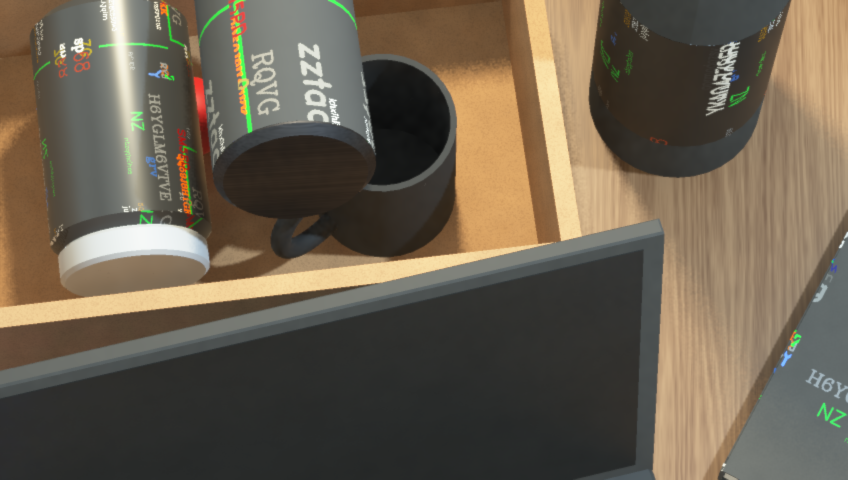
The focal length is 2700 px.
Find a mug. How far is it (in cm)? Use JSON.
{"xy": [402, 154], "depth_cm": 136.3}
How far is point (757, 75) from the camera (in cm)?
127.9
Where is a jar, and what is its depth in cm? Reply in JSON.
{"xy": [120, 146], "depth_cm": 125.7}
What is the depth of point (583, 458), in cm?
127.0
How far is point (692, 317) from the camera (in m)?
1.338
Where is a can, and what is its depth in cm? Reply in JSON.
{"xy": [285, 104], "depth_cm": 119.4}
